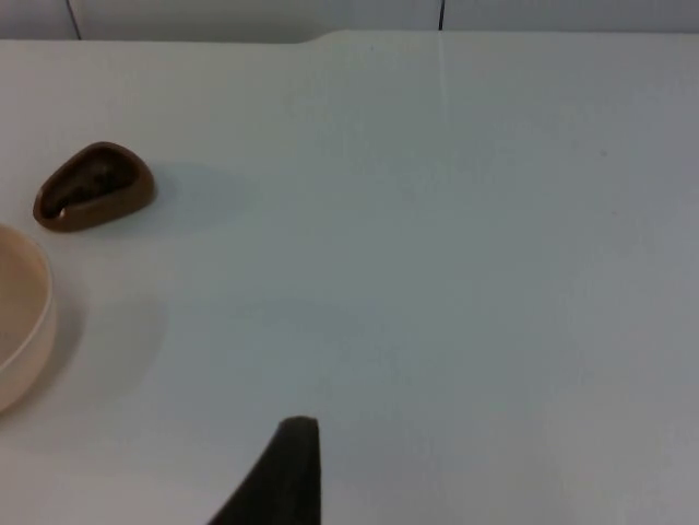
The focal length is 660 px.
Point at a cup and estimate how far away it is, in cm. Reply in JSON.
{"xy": [20, 317], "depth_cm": 46.8}
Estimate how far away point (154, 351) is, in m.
0.454
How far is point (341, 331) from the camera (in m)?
0.464
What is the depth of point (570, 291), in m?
0.488
